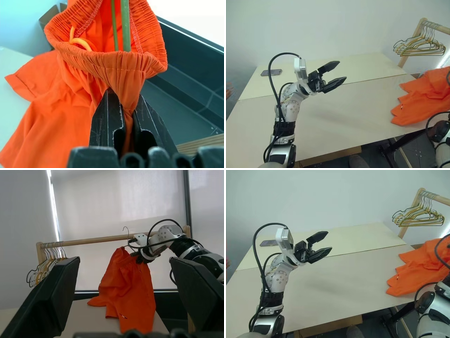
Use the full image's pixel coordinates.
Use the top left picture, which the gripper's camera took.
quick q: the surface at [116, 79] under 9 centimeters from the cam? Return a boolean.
true
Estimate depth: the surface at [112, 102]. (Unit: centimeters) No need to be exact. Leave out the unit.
7
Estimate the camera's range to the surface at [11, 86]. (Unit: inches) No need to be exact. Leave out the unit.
12
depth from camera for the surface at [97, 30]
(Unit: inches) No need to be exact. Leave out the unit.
5
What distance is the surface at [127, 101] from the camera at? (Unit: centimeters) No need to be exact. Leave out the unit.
7
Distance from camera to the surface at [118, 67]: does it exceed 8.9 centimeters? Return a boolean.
false
